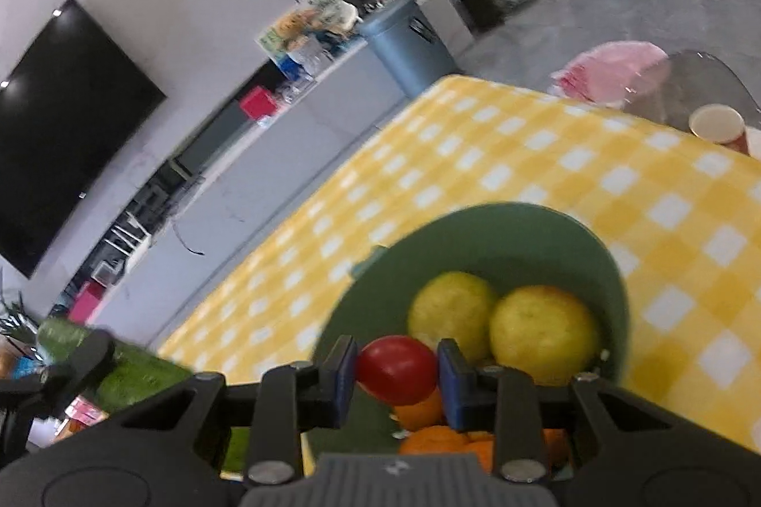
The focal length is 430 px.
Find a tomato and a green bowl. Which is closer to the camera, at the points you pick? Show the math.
Tomato: pixel (396, 368), depth ≈ 12.6 cm
Green bowl: pixel (514, 244), depth ≈ 26.9 cm
Depths: 12.6 < 26.9
Closer: tomato
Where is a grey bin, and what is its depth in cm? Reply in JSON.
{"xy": [399, 32], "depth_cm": 142.5}
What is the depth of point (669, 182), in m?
0.281
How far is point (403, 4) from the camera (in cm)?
139.7
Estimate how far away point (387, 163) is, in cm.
56.4
